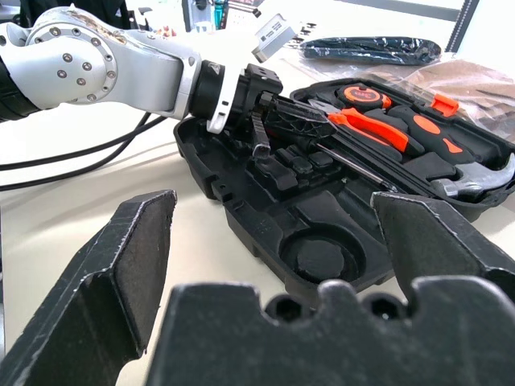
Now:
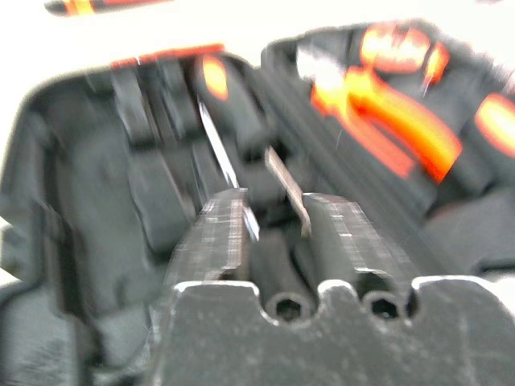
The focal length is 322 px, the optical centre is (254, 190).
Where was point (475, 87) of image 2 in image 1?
[409, 110]
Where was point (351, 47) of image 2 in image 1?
[338, 98]
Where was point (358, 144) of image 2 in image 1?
[360, 139]
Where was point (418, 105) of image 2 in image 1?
[383, 121]
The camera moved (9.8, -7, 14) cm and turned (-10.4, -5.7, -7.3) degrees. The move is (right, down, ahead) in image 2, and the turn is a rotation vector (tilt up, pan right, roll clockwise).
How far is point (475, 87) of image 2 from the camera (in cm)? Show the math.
In image 1: (409, 110)
Lens distortion: small
Without the rotation = (409, 110) rotated by (10.4, 5.7, 7.3) degrees = (476, 63)
Parallax in y = 63 − 87 = -24 px
Pixels from centre = 63 − 190 = -127 px
Depth = (focal length × move down − pixels from centre × move ahead) / parallax = (322 × (-7) − (-127) × 14) / (-24) = (-2254 − (-1778)) / (-24) = -476 / (-24) = 19.8 cm
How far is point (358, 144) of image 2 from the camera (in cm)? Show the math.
In image 1: (360, 139)
Lens distortion: small
Without the rotation = (360, 139) rotated by (10.4, 5.7, 7.3) degrees = (413, 91)
Parallax in x = 413 − 358 = 55 px
Pixels from centre = 413 − 254 = 159 px
Depth = (focal length × move right − pixels from centre × move ahead) / parallax = (322 × 9.8 − 159 × 14) / 55 = (3155.6 − 2226) / 55 = 929.6 / 55 = 16.9 cm
